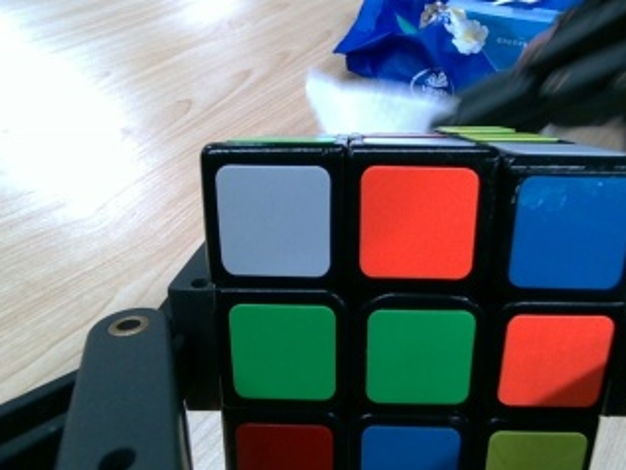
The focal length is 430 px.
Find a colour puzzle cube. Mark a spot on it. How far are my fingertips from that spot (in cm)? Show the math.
Where the fingertips would meet: at (383, 244), depth ≈ 11.2 cm
Colour puzzle cube: at (419, 255), depth ≈ 6.7 cm
Forward = object depth - fingertip depth = 6.7 - 11.2 = -4.5 cm
Right of the fingertips ≈ 0.2 cm
Down from the fingertips ≈ 0.1 cm
Straight-line distance = √(forward² + right² + down²) = √((-4.5)² + 0.2² + 0.1²) = 4.5 cm
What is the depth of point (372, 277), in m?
0.068
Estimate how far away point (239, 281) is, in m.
0.071
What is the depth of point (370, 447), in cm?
7.5
